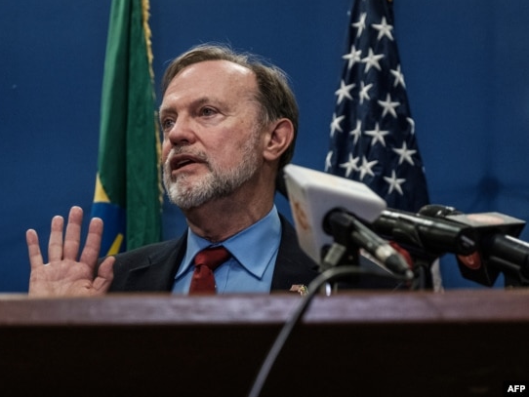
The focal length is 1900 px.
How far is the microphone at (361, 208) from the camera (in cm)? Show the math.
Edges: (285, 167), (413, 276)
Actual size across the view ≈ 15.7 cm
Size in pixels = √((413 − 285)² + (276 − 167)²) = 168 px
Depth = focal length × actual size ÷ size in pixels = 1900 × 15.7 ÷ 168 = 177.6 cm
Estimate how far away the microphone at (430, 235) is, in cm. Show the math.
Edges: (371, 226), (476, 243)
Actual size across the view ≈ 11.4 cm
Size in pixels = √((476 − 371)² + (243 − 226)²) = 106 px
Depth = focal length × actual size ÷ size in pixels = 1900 × 11.4 ÷ 106 = 204.3 cm
